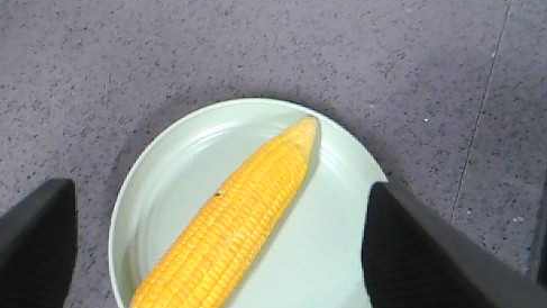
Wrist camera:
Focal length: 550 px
(1) Work out how far the gripper fingertips are from the green plate near (315, 304).
1) 57mm 2) 266mm 3) 124mm
Solution: 2
